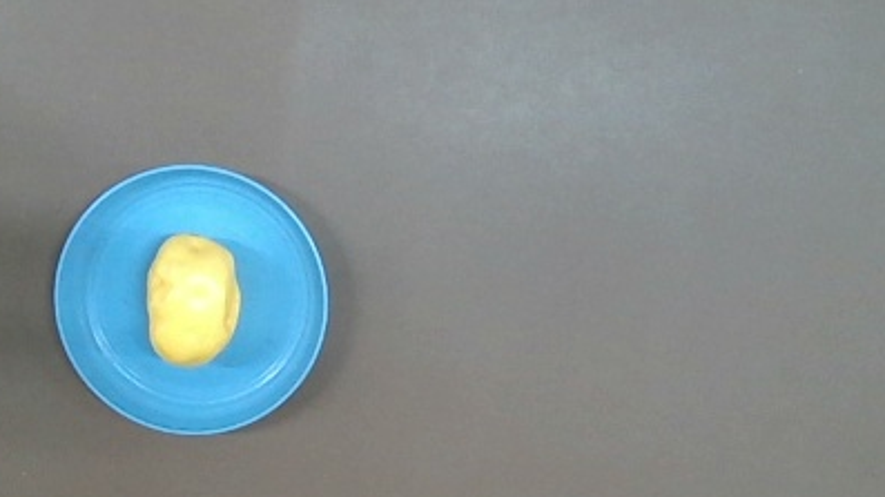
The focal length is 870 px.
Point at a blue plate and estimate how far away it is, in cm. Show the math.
Location: (232, 391)
Edges: (54, 299), (326, 299)
Size in the image = 326 − 54 = 272 px
Physical size ≈ 19.8 cm
Distance = focal length × physical size / size in the image = 870 × 19.8 / 272 = 63.3 cm
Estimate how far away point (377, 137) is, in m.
0.631
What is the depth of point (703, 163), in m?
0.632
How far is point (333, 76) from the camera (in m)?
0.626
